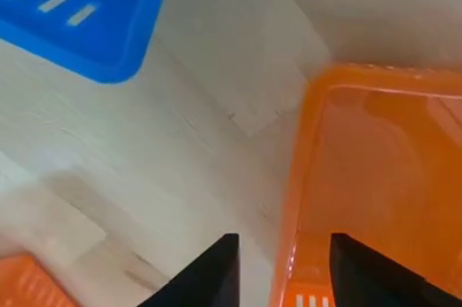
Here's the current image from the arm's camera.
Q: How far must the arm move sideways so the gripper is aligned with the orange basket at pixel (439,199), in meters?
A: Right 0.072 m.
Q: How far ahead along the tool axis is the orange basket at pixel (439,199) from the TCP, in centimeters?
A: 5.7 cm.
